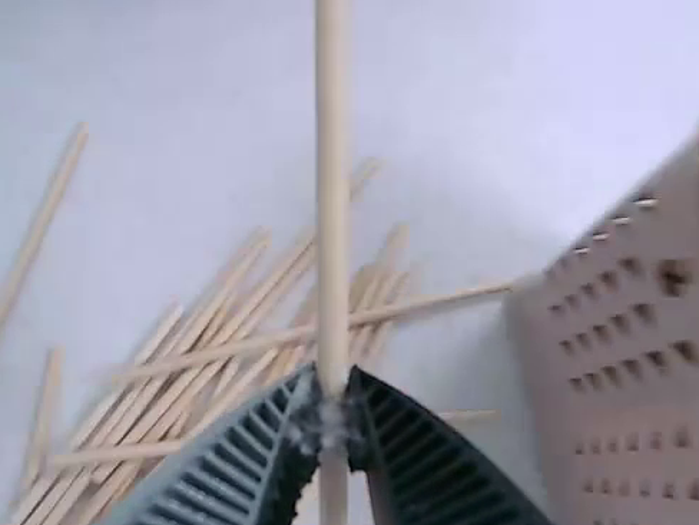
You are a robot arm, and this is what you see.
Guess how far point (557, 413) is from the lens. Use centimeters. Tell me briefly.
Answer: Point (557, 413) appears at a camera distance of 26.5 cm.
Order point (463, 521) and point (159, 22) by distance to the camera: which is closest? Answer in a sentence.
Answer: Out of point (463, 521) and point (159, 22), closest to the camera is point (463, 521).
Which is nearer to us in this shot, point (347, 441) or point (357, 360)? Answer in a sentence.
Answer: Between point (357, 360) and point (347, 441), the nearer to the camera turns out to be point (347, 441).
Depth reading at point (469, 128), in centimeters? Answer in a sentence.
Answer: As far as I can tell, point (469, 128) is 31.0 cm from the camera.
